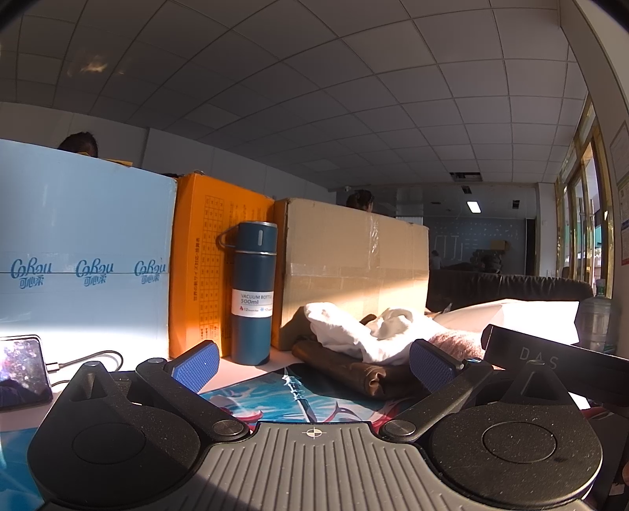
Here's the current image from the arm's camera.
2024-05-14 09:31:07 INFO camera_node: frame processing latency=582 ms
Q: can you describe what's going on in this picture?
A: a gripper with blue pads reaches over a table with a colorful printed mat on it. a dark blue bottle, some crumpled cloth and a phone sit in front of a row of big boxes. behind them is a room with a tiled ceiling and sunny windows on the right.
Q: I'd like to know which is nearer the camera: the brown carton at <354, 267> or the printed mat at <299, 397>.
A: The printed mat
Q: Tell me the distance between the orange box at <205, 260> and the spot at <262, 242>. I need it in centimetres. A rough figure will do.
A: 9 centimeters
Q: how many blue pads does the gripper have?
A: there are two blue pads.
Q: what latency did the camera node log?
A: 582 ms
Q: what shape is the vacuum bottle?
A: it's a tall cylinder.
